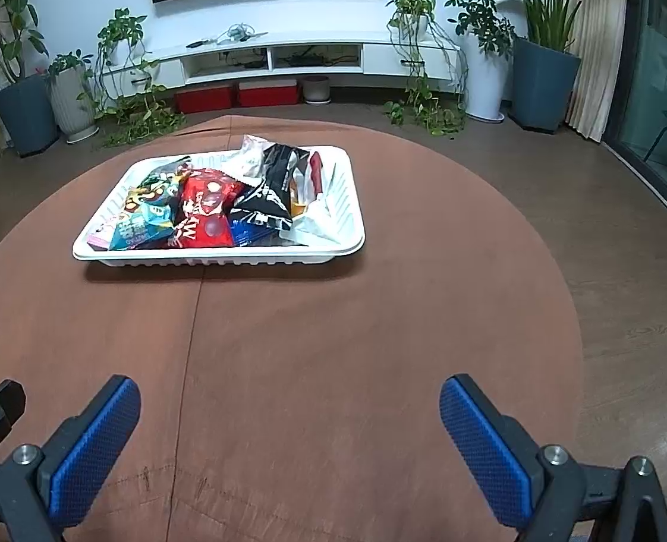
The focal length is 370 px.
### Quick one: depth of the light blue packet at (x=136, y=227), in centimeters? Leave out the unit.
29.3

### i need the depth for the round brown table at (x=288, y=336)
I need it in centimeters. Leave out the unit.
27.2

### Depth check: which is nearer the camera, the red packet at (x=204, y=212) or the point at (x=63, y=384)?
point at (x=63, y=384)

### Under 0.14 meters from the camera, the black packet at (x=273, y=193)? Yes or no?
No

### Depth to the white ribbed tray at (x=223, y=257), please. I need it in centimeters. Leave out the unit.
29.1

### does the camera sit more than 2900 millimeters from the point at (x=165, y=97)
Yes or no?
No

